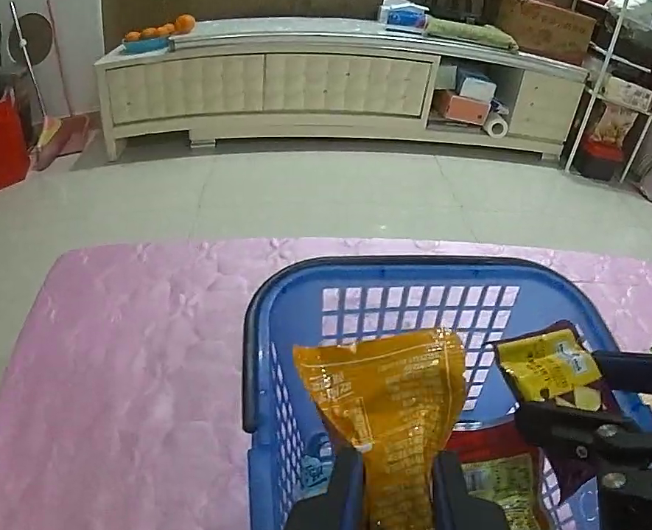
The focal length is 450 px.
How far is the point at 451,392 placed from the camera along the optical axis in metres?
0.114

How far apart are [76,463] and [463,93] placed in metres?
1.491

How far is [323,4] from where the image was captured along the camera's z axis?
147.6 cm

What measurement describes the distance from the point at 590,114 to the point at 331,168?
975 mm

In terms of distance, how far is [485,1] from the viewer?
56.72 inches

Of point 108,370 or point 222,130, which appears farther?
point 222,130

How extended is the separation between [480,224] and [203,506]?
3.696 feet

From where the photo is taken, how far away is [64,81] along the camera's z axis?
149.0 cm

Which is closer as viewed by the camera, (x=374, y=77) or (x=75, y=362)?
(x=75, y=362)

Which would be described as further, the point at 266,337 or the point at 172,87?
the point at 172,87

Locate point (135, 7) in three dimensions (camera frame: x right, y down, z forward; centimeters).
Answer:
(-74.7, -99.4, 140.4)

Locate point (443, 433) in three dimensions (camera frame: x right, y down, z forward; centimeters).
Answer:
(3.0, 4.4, 11.0)

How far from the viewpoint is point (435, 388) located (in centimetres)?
11.6

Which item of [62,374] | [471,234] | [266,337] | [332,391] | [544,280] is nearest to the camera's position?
[332,391]

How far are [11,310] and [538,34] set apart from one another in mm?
1764

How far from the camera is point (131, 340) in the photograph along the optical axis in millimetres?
328

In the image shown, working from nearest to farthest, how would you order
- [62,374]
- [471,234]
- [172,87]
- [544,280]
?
[544,280], [62,374], [471,234], [172,87]

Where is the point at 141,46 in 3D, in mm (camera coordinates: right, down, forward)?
(-604, -714, 1247)

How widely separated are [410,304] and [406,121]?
1.342 m

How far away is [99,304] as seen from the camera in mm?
358

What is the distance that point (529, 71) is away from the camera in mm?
1325

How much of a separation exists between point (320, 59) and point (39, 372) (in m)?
1.237

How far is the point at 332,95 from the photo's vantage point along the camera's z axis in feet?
4.528
